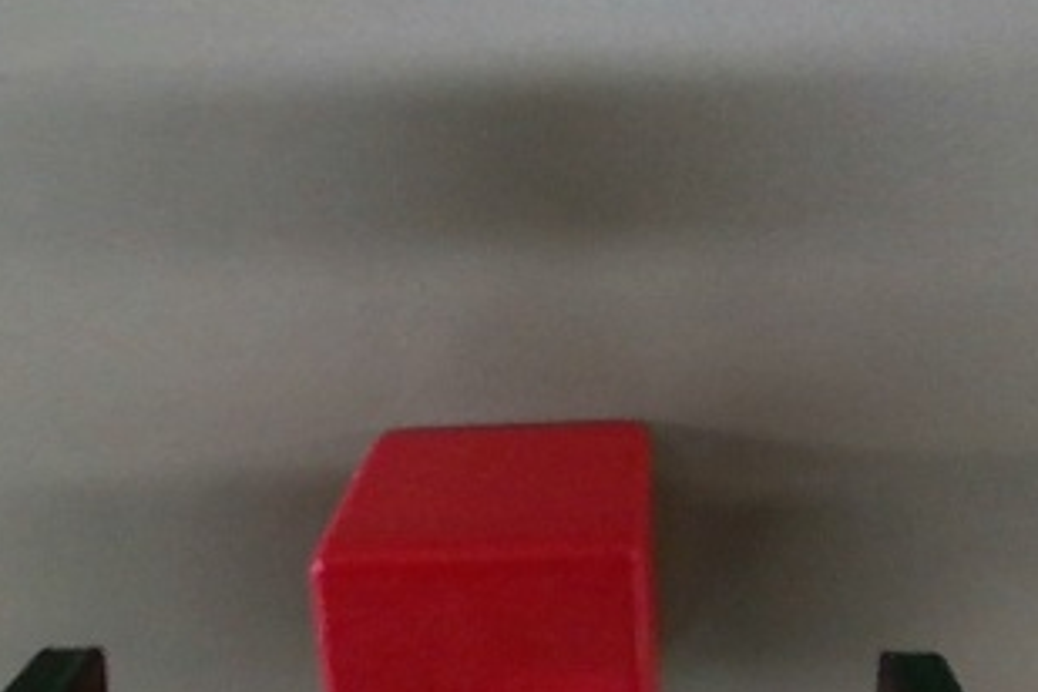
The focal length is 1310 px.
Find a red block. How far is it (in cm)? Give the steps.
Position in the image: (482, 562)
Edges: (322, 636), (654, 626)
Span in the image = √((654 − 322)² + (636 − 626)²) = 332 px
Physical span ≈ 4.6 cm
Distance = focal length × physical span ÷ span in the image = 1310 × 4.6 ÷ 332 = 18.2 cm
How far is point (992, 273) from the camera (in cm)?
21.7
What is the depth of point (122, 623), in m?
0.237
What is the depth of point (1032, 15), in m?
0.209
